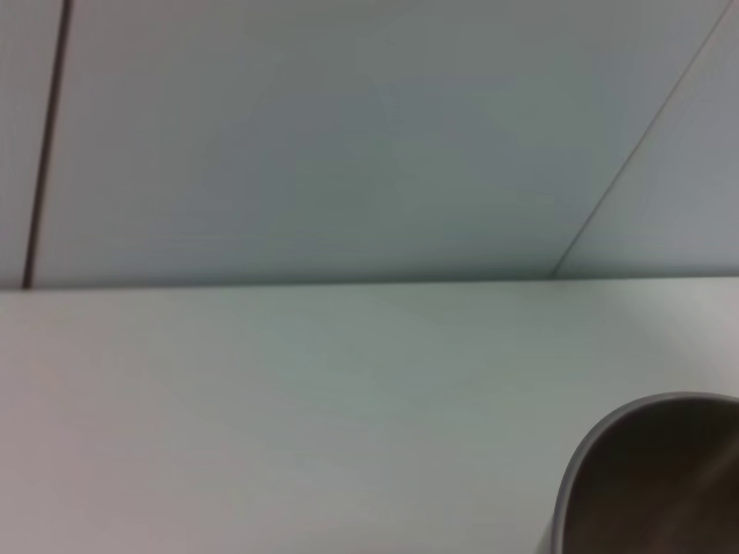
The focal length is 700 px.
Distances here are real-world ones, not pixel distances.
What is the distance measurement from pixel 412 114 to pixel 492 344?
0.509 feet

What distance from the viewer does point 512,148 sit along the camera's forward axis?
0.447m

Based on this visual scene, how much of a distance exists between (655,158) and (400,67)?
25.3 cm

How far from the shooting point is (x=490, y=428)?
0.382 metres

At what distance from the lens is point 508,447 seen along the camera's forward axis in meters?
0.375

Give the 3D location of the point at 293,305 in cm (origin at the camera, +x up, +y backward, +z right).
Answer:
(-1.5, -40.5, -3.9)

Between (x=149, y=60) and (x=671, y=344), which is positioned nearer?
(x=149, y=60)

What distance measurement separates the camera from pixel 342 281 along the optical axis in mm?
458

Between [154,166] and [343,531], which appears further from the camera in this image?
[154,166]

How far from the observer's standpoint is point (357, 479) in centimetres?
31.9

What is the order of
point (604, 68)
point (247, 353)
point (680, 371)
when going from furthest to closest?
point (680, 371) → point (604, 68) → point (247, 353)

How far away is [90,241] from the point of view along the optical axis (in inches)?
13.78

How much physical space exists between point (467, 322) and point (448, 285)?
39 millimetres

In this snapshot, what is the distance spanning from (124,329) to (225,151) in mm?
100

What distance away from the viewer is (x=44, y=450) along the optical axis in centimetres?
27.4

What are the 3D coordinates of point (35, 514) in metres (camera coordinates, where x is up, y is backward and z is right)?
(-0.084, -0.253, -0.116)

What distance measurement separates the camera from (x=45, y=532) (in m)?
0.249

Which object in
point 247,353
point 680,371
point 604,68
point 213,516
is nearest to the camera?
point 213,516

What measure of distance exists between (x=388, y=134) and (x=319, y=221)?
0.065 metres

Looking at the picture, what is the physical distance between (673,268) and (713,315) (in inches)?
2.38

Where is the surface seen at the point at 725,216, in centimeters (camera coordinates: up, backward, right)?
(5.6, -63.1, 32.3)

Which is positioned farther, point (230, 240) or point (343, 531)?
point (230, 240)

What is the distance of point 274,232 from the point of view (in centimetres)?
40.3
